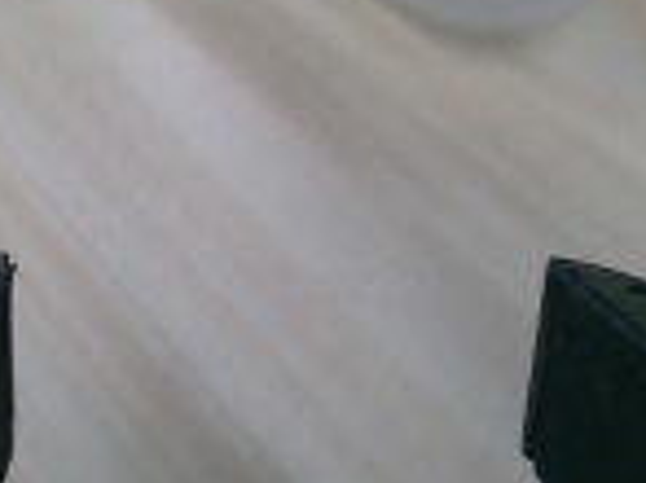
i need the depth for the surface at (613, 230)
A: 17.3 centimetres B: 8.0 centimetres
A
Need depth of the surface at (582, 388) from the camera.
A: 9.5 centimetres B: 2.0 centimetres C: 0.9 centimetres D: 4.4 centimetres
A
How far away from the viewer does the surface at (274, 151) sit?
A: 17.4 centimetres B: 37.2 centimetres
A
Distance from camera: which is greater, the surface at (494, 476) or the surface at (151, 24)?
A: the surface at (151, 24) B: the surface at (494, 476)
A
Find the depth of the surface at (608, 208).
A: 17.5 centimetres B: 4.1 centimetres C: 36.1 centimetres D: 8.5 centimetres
A
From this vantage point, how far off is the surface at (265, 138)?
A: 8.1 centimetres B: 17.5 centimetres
B
